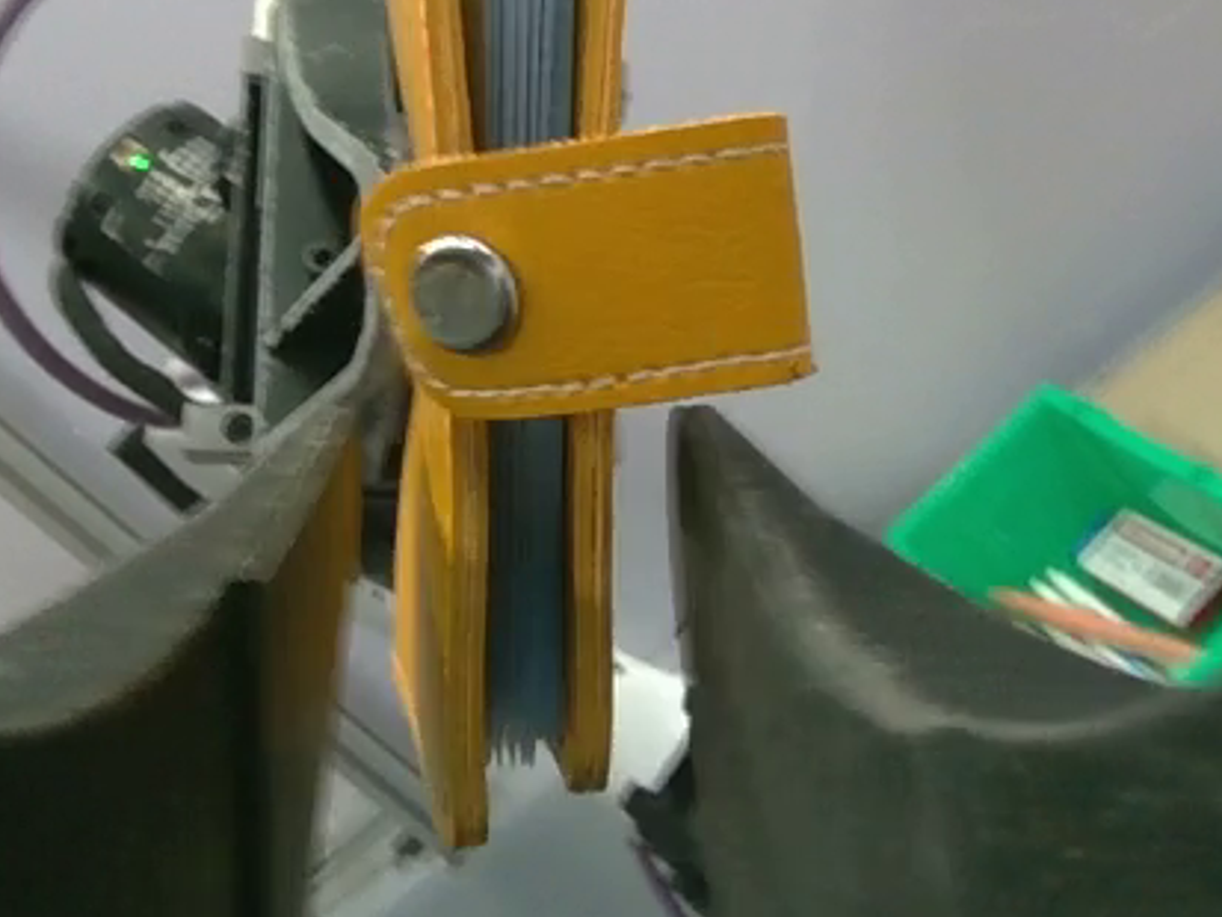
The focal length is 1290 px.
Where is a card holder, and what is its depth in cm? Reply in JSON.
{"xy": [628, 226], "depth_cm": 10.1}
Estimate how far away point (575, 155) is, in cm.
10.2
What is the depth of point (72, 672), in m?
0.073
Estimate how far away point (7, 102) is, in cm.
73.5
